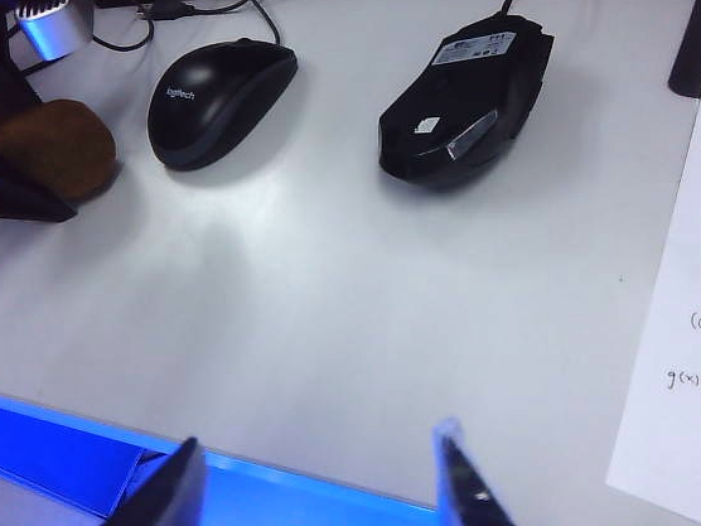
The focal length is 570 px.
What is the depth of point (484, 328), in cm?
24.1
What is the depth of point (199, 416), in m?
0.238
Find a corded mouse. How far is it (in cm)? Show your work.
Position in the image: (213, 93)
Endpoints: (159, 158), (258, 42)
Size in the image = √((258 - 159)² + (158 - 42)²) = 153 px
True size ≈ 9.4 cm
Distance from the camera = focal length · true size / size in the image = 570 · 9.4 / 153 = 35.0 cm
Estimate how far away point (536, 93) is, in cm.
28.6
